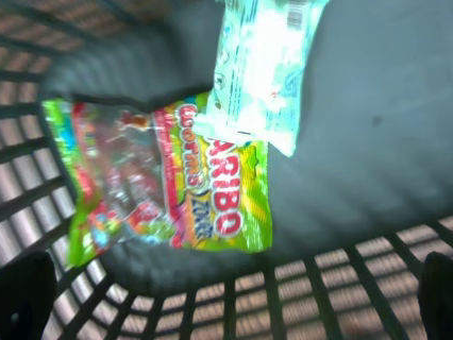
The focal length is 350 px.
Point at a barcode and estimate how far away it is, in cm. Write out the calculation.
Pixel: (297, 4)
Opposite edges: (295, 29), (297, 0)
Size in the image = √((297 − 295)² + (29 − 0)²) = 29 px
Physical size ≈ 2.1 cm
Depth = focal length × physical size ÷ size in the image = 350 × 2.1 ÷ 29 = 25.3 cm
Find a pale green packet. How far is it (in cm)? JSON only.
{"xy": [272, 16], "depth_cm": 24.7}
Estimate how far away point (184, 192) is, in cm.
28.3
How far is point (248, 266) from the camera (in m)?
0.314
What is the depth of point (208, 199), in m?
0.286
